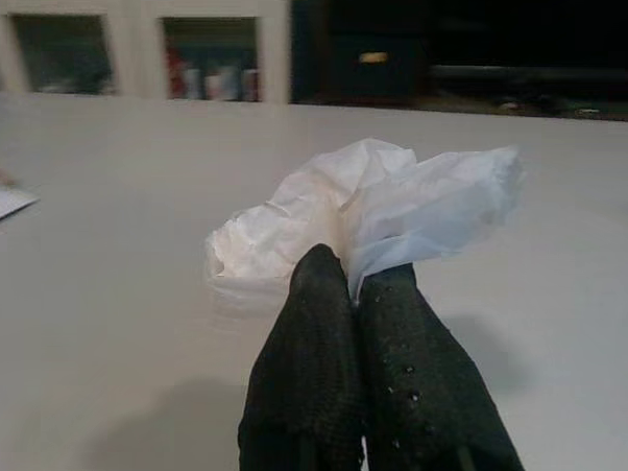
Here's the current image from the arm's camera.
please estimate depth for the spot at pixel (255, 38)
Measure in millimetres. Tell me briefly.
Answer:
The z-distance from the camera to the spot at pixel (255, 38) is 952 mm.
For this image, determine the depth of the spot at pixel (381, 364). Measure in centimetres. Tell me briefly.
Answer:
The distance from the camera to the spot at pixel (381, 364) is 6.2 cm.
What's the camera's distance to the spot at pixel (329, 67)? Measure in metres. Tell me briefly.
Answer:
In camera coordinates, the spot at pixel (329, 67) has a depth of 0.985 m.
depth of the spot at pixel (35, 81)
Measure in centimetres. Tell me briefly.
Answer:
The range from the camera to the spot at pixel (35, 81) is 102.5 cm.
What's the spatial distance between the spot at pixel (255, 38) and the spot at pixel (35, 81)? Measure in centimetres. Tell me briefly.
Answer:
Straight-line distance, the spot at pixel (255, 38) to the spot at pixel (35, 81): 56.0 cm.
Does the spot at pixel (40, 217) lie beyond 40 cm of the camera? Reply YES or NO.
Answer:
NO
